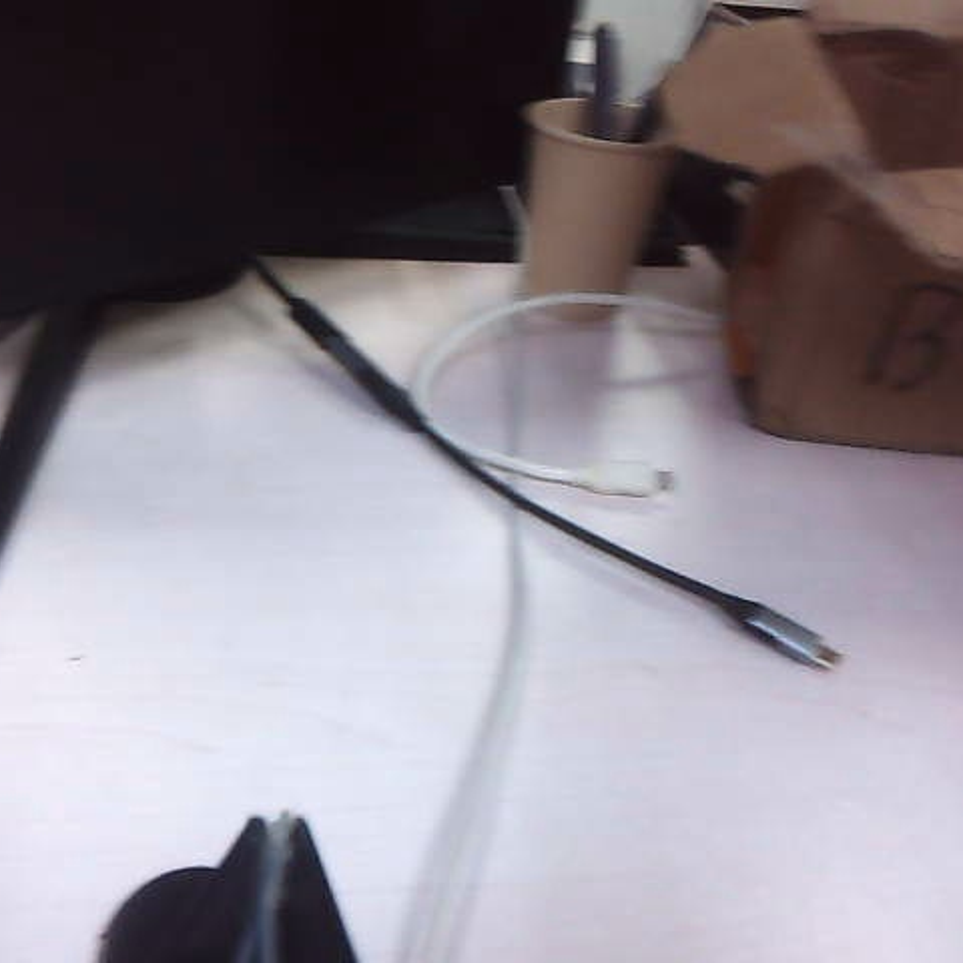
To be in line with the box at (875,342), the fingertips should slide 203 mm right.
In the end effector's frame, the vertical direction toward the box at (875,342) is down.
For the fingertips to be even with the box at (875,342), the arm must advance 276 mm.
